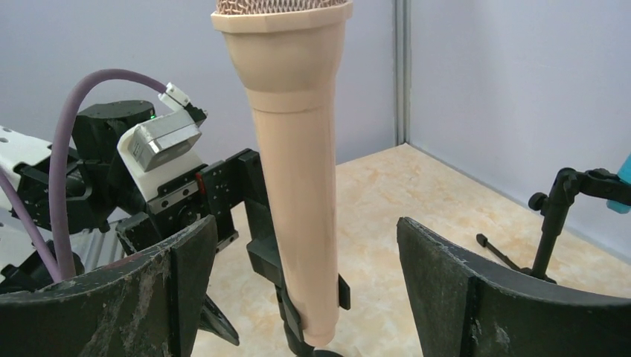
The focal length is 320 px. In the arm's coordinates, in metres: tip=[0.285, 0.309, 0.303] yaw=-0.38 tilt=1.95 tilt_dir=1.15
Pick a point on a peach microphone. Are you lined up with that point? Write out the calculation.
Peach microphone: at (296, 171)
Spot straight below the gripper: (307, 225)
Error right in the image ~ -0.001 m
Error up in the image ~ -0.002 m
Image right, in the arm's axes = (cos(yaw), sin(yaw)) = (cos(-0.38), sin(-0.38)) = (0.929, -0.371)
Image up, in the arm's axes = (-sin(yaw), cos(yaw)) = (0.371, 0.929)
Move = error right * image right + error up * image up = -0.001 * (0.929, -0.371) + (-0.002) * (0.371, 0.929) = (-0.002, -0.001) m
New position = tip + move = (0.285, 0.309) + (-0.002, -0.001) = (0.283, 0.308) m
Length of the move = sqrt((-0.002)**2 + (-0.001)**2) = 0.002 m
Lined up (within 0.02 m)? 0.002 < 0.02, so yes
